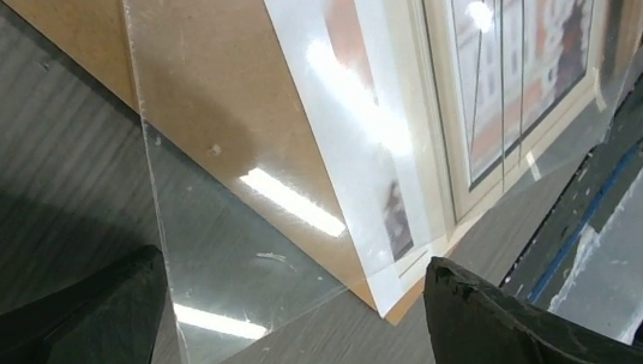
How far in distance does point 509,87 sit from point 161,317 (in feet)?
0.575

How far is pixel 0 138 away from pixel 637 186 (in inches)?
19.04

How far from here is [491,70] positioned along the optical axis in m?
0.218

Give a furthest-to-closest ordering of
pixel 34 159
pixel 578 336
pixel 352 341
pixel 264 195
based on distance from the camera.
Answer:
pixel 352 341 → pixel 264 195 → pixel 34 159 → pixel 578 336

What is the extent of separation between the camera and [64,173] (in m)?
0.120

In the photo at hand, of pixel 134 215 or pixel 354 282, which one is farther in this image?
pixel 354 282

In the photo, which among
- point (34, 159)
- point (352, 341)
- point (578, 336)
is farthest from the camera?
point (352, 341)

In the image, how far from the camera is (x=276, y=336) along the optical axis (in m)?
0.203

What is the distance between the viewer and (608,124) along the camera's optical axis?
34.5 centimetres

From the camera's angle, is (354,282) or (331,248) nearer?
(331,248)

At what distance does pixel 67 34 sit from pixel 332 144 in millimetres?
90

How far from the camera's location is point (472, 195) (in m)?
0.254

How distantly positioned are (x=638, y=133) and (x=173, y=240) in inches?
14.82

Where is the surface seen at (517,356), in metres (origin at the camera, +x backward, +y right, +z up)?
(-0.083, 0.031, -0.028)

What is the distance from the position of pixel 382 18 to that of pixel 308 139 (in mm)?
44

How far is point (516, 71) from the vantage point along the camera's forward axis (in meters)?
0.232

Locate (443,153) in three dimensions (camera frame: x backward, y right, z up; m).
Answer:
(-0.221, 0.051, 0.012)

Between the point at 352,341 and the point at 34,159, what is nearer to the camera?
the point at 34,159

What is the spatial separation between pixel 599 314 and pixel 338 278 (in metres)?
0.467

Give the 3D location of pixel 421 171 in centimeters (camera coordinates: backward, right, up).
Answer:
(-21.6, 4.1, 0.4)

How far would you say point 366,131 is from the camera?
18.2 centimetres

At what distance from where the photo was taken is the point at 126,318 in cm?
11.7

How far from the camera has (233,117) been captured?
0.143m
